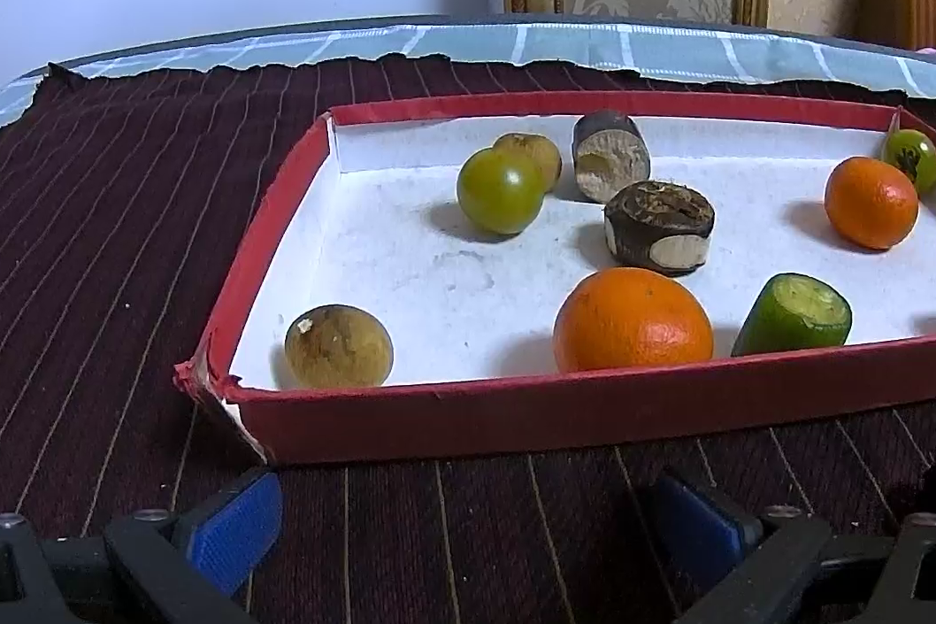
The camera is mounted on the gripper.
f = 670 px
If a depth cutoff kept only the closer of the orange at 630,317 and the green fruit at 502,185, would the orange at 630,317 be cut out?
No
To grab the orange at 630,317, should the gripper move toward the right or left side of the image?
Right
